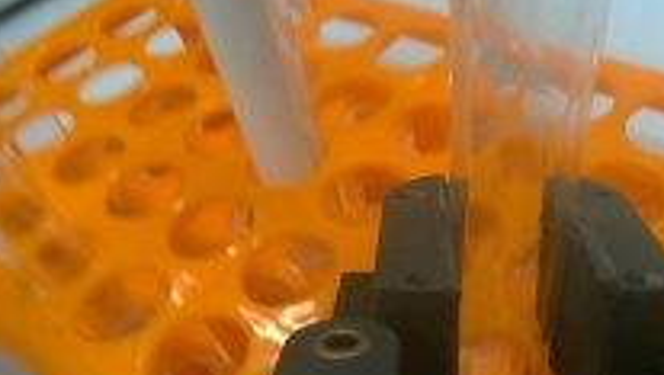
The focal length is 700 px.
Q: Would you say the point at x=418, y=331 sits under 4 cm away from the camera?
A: no
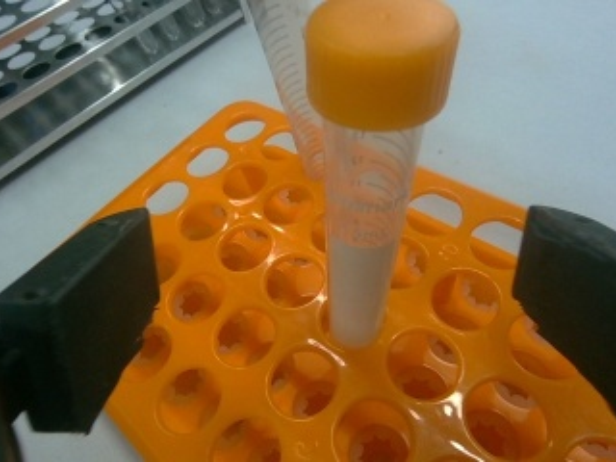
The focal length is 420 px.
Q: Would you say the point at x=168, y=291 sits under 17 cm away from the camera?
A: yes
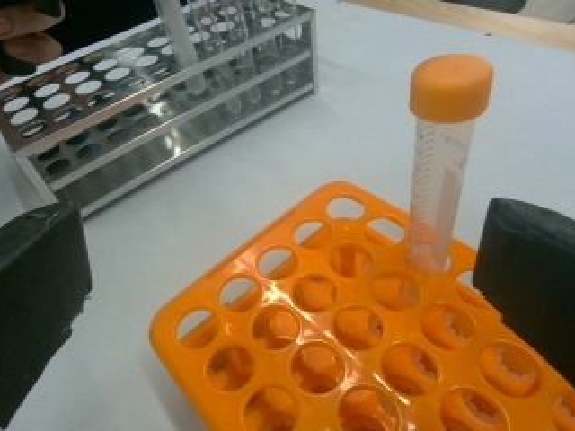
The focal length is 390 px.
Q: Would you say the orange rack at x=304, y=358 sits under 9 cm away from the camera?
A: no
